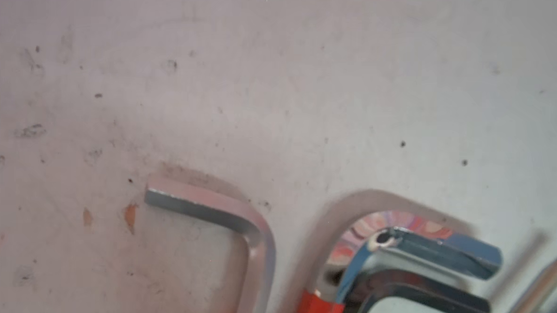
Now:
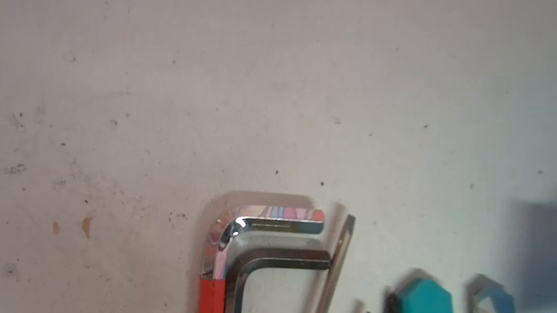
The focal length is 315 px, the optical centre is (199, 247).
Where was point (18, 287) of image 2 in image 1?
[35, 299]
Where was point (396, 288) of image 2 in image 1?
[550, 311]
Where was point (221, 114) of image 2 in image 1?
[329, 55]
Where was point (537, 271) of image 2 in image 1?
out of view
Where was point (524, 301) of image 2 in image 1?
out of view
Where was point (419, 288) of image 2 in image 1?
out of view
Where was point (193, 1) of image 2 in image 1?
out of view
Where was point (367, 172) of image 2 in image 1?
[529, 148]
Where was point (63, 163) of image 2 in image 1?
[98, 123]
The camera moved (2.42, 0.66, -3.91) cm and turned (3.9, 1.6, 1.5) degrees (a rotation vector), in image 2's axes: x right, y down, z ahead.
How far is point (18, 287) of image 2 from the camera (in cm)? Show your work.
In image 1: (35, 299)
Lens distortion: small
With the camera's turn undone = (35, 299) rotated by (-3.9, -1.6, -1.5) degrees = (23, 327)
Parallax in y = 327 - 287 = 40 px
Pixels from centre = 327 - 247 = 80 px
Depth = (focal length * move down - pixels from centre * move ahead) / parallax = (315 * 0.66 - 80 * (-3.91)) / 40 = (207.9 - (-312.8)) / 40 = 520.7 / 40 = 13.0 cm
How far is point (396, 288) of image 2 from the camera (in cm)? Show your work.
In image 1: (550, 311)
Lens distortion: small
With the camera's turn undone = (550, 311) rotated by (-3.9, -1.6, -1.5) degrees = (538, 322)
Parallax in x = 538 - 396 = 142 px
Pixels from centre = 538 - 199 = 339 px
Depth = (focal length * move right - pixels from centre * move ahead) / parallax = (315 * 2.42 - 339 * (-3.91)) / 142 = (762.3 - (-1325.49)) / 142 = 2087.79 / 142 = 14.7 cm
